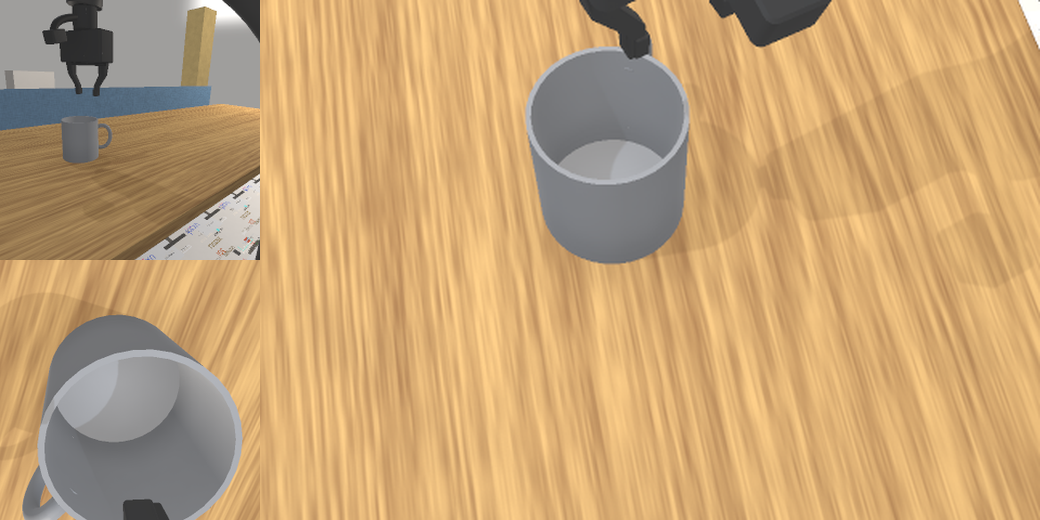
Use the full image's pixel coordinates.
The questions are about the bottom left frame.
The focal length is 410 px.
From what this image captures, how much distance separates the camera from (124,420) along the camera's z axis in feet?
0.929

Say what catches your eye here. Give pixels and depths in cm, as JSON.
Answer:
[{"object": "mug", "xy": [130, 428], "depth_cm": 28.6}]

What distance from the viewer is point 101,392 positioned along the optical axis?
0.274 meters

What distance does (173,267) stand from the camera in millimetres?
259

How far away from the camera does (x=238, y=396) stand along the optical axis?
0.294m

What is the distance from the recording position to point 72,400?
273mm
